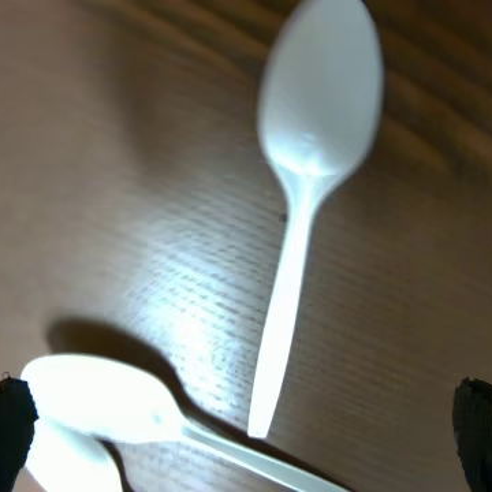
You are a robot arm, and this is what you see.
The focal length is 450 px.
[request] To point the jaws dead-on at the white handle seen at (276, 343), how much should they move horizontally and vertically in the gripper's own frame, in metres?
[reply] Right: 0.016 metres / down: 0.040 metres
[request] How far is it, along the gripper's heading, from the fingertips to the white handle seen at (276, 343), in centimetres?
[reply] 7.1 centimetres
